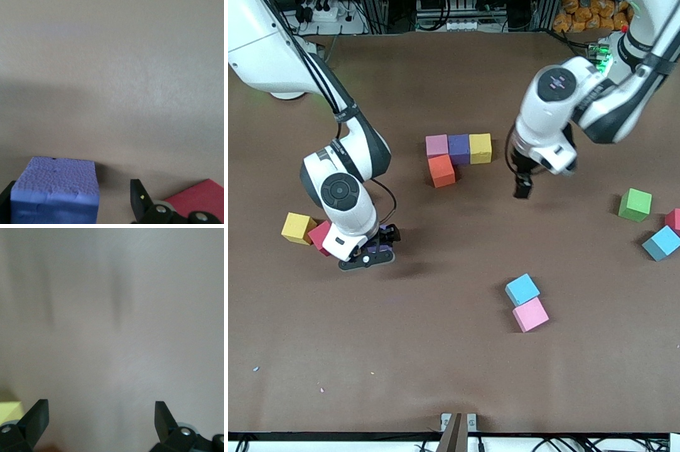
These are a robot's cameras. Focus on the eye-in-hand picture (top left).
Tell me how far the end effector's fingertips are from the loose purple block @ [55, 195]. Give it in centimeters. Just the number.
4.8
Estimate the distance between the camera and the red block @ [207, 200]. Give it in centimeters. Just the number.
16.4
The gripper should point straight at the red block @ [207, 200]. How far must it move in each in-plane direction? Give it in centimeters. Just the number. Use signs: + is right and down.
+11.7, +1.7
